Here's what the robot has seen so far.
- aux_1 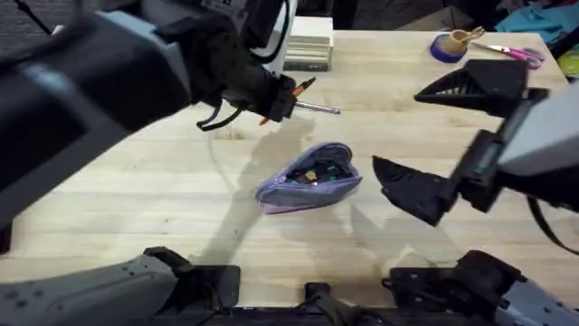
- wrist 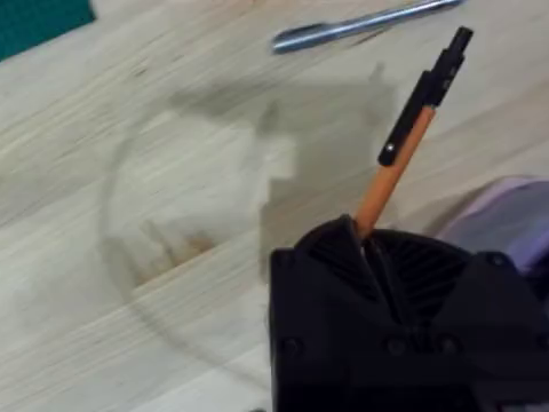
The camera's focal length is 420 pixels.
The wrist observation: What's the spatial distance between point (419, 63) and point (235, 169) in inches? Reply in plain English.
The distance is about 6.6 inches.
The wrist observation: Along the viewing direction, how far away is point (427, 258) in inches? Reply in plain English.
Point (427, 258) sits about 6.0 inches away.
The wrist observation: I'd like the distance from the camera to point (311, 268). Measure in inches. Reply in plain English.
5.7 inches from the camera.
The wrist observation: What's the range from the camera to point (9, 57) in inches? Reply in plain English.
Depth: 12.5 inches.
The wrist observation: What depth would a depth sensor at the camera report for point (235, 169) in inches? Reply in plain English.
13.1 inches, roughly.
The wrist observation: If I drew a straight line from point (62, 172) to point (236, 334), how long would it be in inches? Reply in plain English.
It comes to 7.6 inches.
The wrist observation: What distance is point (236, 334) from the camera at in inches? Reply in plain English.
Close to 13.6 inches.
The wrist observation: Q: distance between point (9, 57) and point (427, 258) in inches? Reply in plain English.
It's about 13.2 inches.
